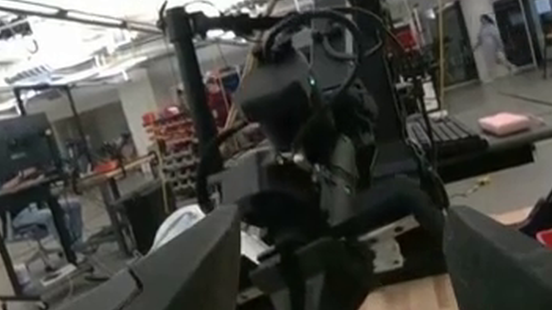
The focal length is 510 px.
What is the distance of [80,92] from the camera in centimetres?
490.1

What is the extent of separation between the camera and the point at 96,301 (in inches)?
2.60

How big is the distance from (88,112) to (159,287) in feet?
16.881

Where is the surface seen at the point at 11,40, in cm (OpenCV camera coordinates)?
(-248.7, -108.6, 486.1)

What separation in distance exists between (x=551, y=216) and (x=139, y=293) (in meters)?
0.754

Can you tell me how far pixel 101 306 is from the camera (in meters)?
0.065

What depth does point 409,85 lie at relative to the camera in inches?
26.41

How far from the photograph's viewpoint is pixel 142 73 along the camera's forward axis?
4.959 meters

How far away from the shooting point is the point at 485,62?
4479mm

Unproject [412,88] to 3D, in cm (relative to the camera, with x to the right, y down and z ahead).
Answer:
(18.6, -9.0, 68.1)

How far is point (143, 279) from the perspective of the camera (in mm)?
72

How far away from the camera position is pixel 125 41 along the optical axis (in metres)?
4.971

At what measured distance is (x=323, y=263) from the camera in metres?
0.333

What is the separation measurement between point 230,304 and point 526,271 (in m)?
0.051

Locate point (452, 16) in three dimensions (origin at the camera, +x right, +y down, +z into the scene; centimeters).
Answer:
(159.7, -125.3, 449.9)

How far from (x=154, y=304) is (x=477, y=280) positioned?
56mm
